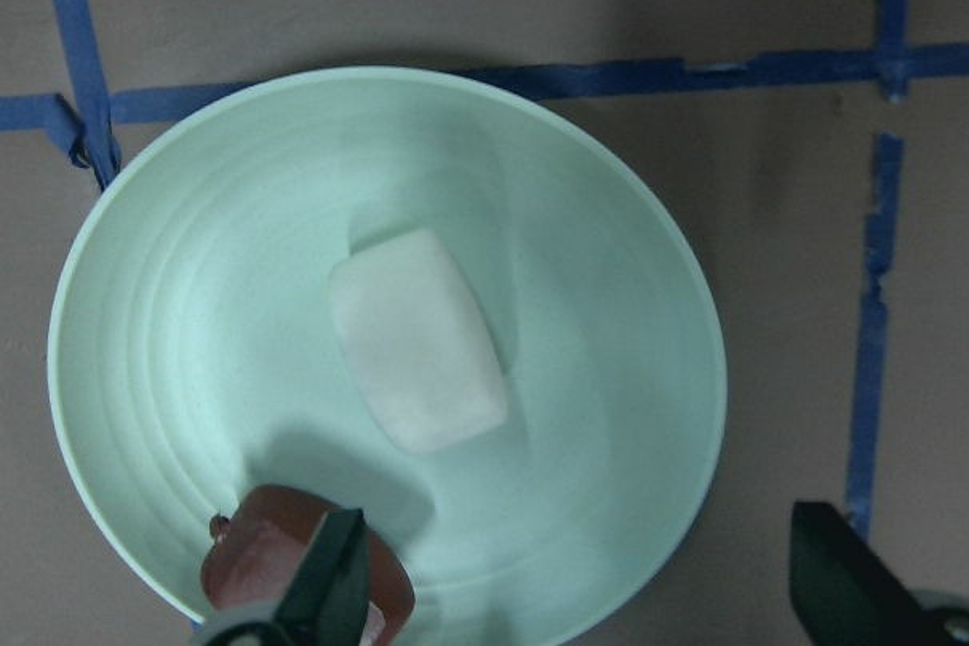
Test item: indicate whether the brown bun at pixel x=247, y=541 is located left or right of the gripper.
left
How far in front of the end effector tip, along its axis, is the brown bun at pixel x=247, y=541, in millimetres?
54 millimetres
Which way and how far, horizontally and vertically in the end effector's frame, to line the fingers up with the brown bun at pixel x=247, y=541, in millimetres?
92 millimetres left, then 30 millimetres down
